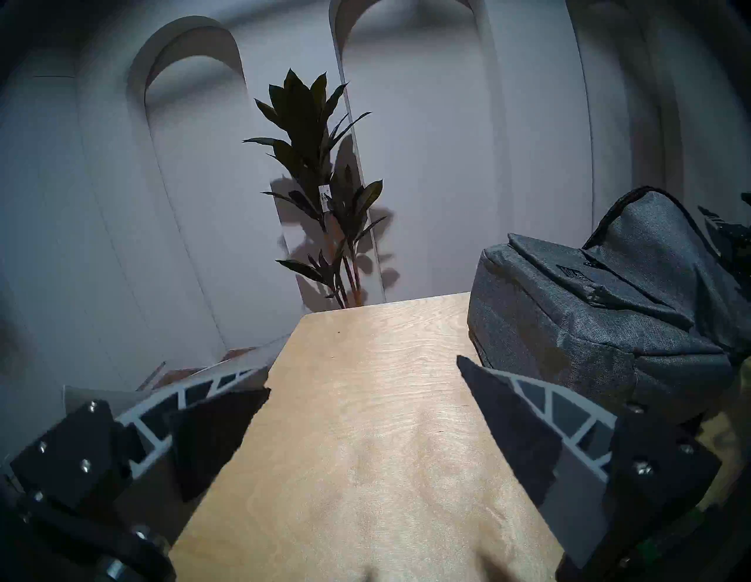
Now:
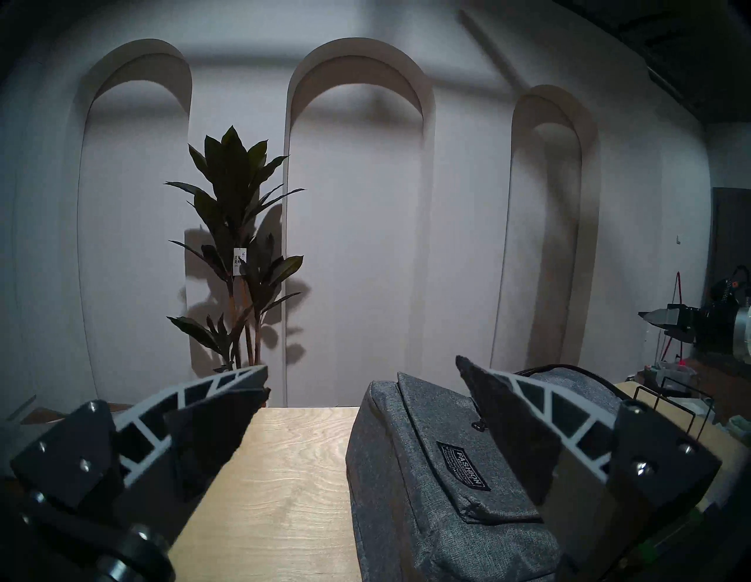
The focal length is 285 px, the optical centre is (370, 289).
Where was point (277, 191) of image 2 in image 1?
[343, 122]
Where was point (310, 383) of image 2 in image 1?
hidden
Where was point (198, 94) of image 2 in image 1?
[246, 51]
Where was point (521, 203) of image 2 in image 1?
[599, 84]
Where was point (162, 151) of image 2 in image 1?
[227, 116]
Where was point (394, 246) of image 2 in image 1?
[471, 151]
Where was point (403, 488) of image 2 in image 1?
[531, 305]
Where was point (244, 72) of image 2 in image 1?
[282, 17]
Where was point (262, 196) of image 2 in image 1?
[331, 131]
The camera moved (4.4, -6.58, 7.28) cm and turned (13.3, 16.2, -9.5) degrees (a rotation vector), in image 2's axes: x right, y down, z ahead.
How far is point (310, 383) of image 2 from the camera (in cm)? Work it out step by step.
In image 1: hidden, so can't triangulate
Depth ≈ 180.1 cm
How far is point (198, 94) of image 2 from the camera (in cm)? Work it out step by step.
In image 1: (246, 51)
Lens distortion: too large to triangulate
Depth ≈ 124.4 cm
